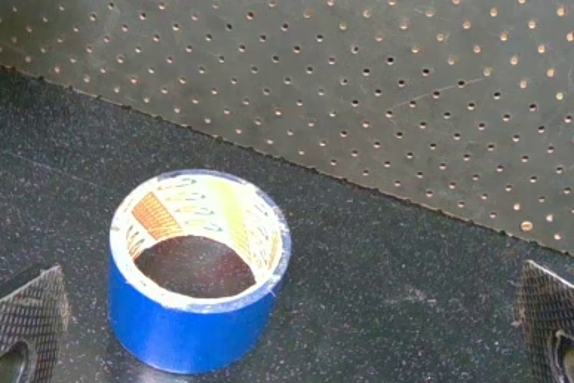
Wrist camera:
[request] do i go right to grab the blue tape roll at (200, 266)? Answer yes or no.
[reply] No.
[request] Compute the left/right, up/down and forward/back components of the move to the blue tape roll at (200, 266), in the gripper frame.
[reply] 2.2 in left / 5.3 in down / 5.3 in forward.
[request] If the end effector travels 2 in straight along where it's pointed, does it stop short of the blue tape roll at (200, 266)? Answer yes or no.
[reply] Yes.
